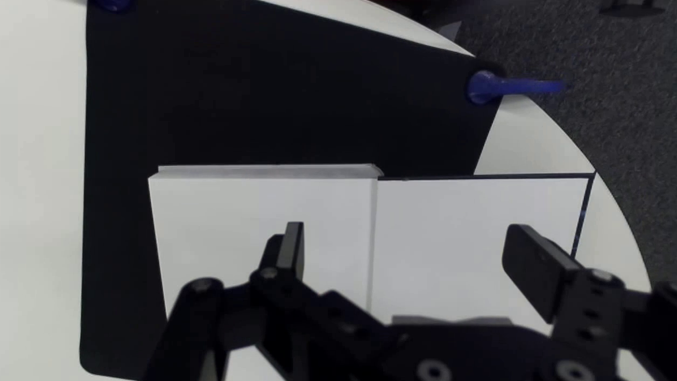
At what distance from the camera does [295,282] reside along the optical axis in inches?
4.28

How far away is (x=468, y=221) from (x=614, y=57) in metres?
1.027

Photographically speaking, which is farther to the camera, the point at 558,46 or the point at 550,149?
the point at 558,46

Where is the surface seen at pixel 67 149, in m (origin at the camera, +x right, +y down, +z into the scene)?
(-0.255, -0.039, 0.342)

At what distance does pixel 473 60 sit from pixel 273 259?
0.963 feet

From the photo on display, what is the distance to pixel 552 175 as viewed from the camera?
1.072 ft

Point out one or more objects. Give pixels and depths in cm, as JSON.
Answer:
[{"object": "black mat", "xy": [261, 105], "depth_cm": 33.8}, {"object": "round white counter", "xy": [35, 184], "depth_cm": 35.1}, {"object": "open book", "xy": [363, 228], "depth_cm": 32.8}]

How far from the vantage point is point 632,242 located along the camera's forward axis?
0.411 meters

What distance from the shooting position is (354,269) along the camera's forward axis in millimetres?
341

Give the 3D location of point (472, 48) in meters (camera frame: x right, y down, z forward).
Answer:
(0.367, -0.389, 1.014)

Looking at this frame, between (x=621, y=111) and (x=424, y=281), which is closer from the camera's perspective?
(x=424, y=281)

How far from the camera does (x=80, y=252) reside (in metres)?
0.376

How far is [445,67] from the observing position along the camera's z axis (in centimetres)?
33.7

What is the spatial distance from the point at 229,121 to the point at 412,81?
0.173 meters

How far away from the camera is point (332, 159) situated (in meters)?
0.357

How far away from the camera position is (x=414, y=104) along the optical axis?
0.345 metres

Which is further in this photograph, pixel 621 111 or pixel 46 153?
pixel 621 111

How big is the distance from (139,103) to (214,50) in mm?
85
